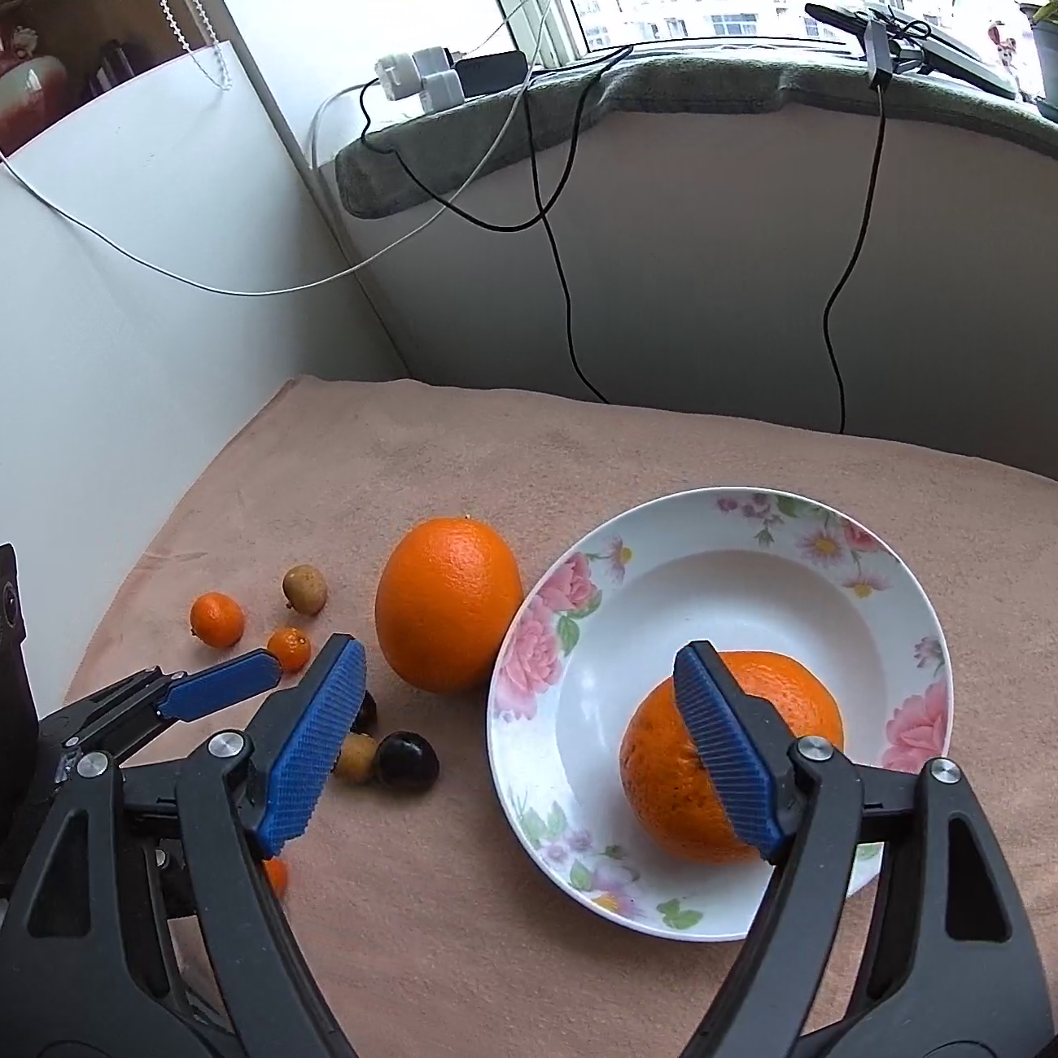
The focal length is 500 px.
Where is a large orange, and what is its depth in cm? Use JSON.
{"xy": [452, 582], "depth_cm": 19.0}
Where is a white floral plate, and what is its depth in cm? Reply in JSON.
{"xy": [732, 567], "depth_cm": 20.3}
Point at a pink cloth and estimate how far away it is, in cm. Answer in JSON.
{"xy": [438, 942], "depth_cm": 14.7}
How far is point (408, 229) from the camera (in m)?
0.434
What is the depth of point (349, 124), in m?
0.413
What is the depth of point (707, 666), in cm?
9.9
